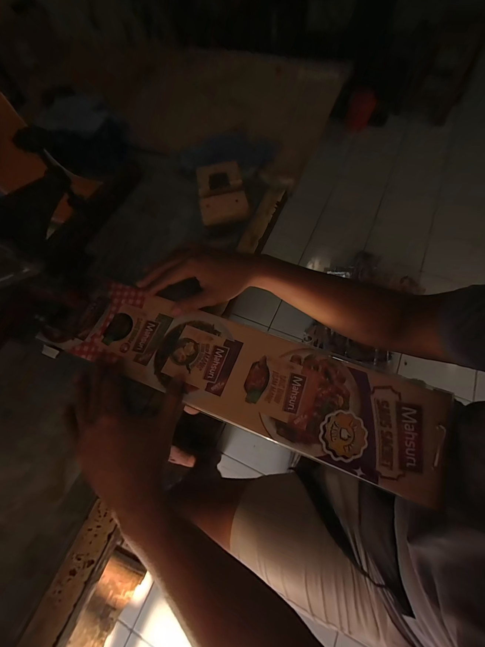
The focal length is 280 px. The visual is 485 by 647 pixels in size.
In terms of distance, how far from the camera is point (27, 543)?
11.79 inches

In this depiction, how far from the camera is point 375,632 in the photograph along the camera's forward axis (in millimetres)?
405

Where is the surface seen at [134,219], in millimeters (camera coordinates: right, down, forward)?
(-207, -200, 535)

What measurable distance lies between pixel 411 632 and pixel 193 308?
1.691ft

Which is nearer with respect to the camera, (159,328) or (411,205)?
(159,328)

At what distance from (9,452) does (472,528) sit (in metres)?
0.492

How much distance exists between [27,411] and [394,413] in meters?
0.467

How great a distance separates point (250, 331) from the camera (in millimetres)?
390

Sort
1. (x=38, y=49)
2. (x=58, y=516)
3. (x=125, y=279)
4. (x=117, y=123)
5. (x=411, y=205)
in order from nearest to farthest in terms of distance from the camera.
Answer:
(x=58, y=516)
(x=125, y=279)
(x=117, y=123)
(x=38, y=49)
(x=411, y=205)

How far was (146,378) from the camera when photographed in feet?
1.213

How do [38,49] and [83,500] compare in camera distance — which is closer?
[83,500]

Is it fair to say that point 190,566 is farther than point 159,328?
No

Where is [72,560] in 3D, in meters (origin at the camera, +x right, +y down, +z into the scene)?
(-0.180, 0.251, 0.295)

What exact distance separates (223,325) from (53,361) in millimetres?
248

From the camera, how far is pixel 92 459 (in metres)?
0.302

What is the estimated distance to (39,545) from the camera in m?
0.298

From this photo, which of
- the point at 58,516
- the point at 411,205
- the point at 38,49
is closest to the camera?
the point at 58,516

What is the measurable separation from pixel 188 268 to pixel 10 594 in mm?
400

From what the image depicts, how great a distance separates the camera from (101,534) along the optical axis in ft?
0.994

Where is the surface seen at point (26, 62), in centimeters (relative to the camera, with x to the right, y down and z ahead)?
(-64.4, -78.0, 83.1)

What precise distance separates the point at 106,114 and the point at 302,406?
0.658 metres

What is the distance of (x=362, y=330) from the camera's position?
0.426m

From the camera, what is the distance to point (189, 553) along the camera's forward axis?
0.286 meters
